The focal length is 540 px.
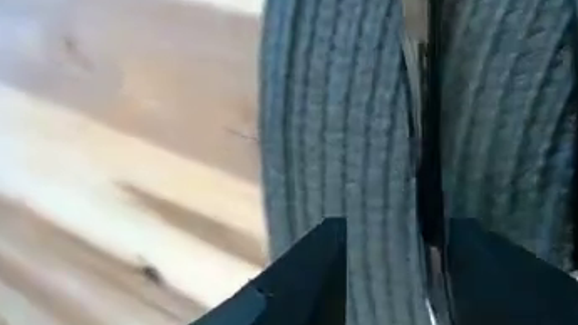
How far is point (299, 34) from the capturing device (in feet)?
0.374

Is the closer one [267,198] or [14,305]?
[267,198]

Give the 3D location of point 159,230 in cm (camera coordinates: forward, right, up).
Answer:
(17.4, -3.9, -2.1)

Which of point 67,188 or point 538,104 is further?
point 67,188

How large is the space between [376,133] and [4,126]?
163 millimetres

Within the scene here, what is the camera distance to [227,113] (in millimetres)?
137

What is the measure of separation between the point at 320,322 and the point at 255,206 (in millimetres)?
77

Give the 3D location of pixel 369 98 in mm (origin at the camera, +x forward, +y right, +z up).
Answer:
(107, 16, 13)

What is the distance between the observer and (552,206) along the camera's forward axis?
0.299 ft

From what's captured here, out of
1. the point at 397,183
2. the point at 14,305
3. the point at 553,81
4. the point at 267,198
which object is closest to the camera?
the point at 553,81

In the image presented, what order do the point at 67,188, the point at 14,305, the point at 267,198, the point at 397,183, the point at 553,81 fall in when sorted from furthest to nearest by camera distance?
the point at 14,305 → the point at 67,188 → the point at 267,198 → the point at 397,183 → the point at 553,81

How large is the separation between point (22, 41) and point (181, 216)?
82 millimetres

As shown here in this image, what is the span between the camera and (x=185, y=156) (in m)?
0.154

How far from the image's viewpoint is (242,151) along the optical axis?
13.8cm

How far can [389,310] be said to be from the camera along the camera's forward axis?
12.0 centimetres

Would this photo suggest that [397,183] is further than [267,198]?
No

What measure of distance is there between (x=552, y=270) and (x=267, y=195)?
0.244 feet

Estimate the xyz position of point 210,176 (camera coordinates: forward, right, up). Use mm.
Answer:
(150, -21, -4)

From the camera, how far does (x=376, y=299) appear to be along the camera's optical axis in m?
0.121

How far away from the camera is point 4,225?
9.67 inches

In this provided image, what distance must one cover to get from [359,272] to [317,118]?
3.6 cm

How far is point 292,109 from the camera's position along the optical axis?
0.122 meters

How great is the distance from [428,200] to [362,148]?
0.056 ft
